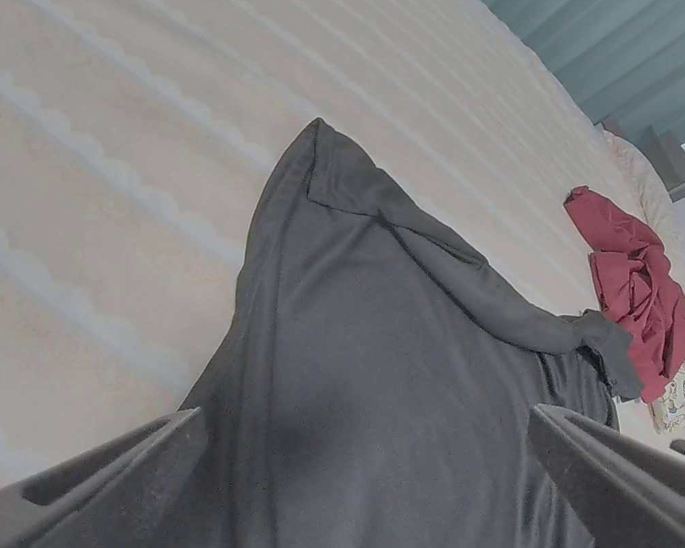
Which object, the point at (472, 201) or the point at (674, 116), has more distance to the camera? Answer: The point at (674, 116).
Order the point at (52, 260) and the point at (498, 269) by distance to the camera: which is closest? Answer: The point at (52, 260).
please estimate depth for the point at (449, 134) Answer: 40 centimeters.
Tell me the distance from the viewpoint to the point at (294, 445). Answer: 18 centimeters.
